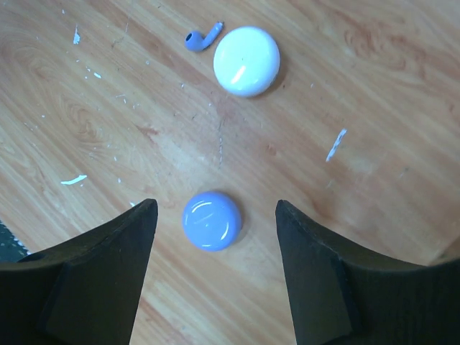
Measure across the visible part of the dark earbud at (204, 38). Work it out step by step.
Actual span ~ 2.8 cm
Opposite edges: (185, 45), (219, 33)
Apparent span = sqrt((219 - 185)**2 + (45 - 33)**2) = 36 px
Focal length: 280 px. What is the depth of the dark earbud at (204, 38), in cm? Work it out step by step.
Depth = focal length * actual span / apparent span = 280 * 2.8 / 36 = 21.8 cm
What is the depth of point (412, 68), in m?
0.188
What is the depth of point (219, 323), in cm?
25.4
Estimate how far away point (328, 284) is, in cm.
7.5
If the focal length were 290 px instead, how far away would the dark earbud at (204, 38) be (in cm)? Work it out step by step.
Depth = focal length * actual span / apparent span = 290 * 2.8 / 36 = 22.6 cm
